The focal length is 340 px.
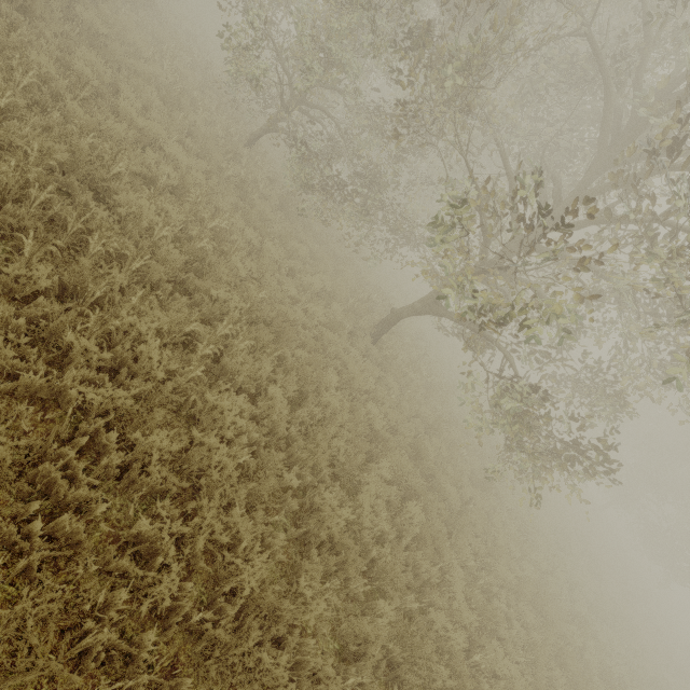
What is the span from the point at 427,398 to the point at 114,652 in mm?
10982

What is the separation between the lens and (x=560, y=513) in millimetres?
17859

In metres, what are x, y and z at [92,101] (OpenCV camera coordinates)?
(-4.96, -4.76, 6.76)

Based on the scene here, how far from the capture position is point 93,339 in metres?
3.67

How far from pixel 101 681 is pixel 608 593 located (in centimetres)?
2106

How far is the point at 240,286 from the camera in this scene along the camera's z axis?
7.15m

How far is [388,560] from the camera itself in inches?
223

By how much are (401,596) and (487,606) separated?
2525mm

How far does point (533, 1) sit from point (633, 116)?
358cm

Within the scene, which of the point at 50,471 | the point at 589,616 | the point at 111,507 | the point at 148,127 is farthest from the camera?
the point at 589,616

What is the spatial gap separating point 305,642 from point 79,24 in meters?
13.7

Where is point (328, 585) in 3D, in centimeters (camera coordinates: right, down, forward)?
(-22, 314, 450)

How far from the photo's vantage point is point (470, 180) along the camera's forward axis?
20.6ft

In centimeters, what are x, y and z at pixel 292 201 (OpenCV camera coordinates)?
(-196, -540, 1295)

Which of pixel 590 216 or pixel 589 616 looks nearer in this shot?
pixel 590 216

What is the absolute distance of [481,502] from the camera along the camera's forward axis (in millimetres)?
10625

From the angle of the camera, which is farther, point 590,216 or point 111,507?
point 590,216

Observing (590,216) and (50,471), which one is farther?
(590,216)

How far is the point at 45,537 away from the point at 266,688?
2.70 m

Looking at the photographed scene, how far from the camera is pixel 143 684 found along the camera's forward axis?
9.51 feet

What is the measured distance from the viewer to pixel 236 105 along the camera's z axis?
13469 millimetres

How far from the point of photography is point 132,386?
409 centimetres

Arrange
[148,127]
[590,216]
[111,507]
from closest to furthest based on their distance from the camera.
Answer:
[111,507], [590,216], [148,127]
